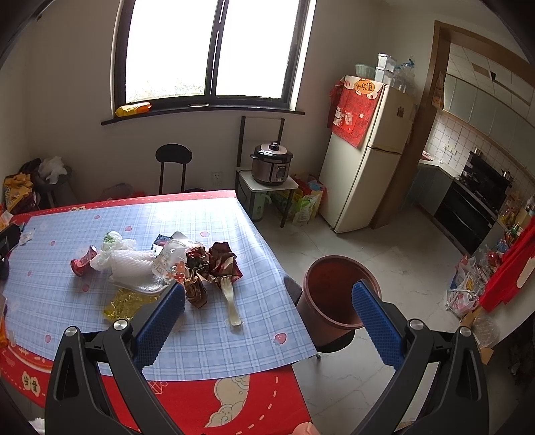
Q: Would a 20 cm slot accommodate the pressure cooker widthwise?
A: no
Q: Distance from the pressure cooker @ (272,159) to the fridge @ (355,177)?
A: around 69 cm
